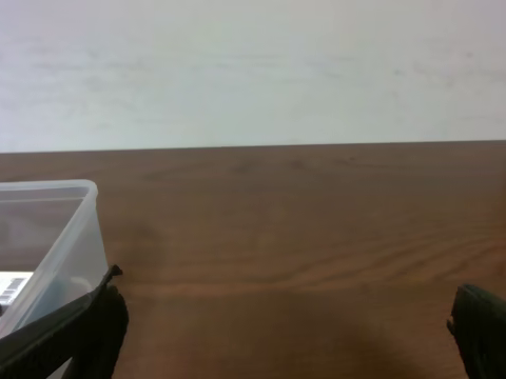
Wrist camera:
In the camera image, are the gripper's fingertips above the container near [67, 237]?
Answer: No.
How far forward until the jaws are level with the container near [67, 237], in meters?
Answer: 0.129 m.
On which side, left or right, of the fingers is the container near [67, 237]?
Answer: Left.
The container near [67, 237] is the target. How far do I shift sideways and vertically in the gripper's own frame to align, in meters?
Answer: Left: 0.153 m / down: 0.059 m.
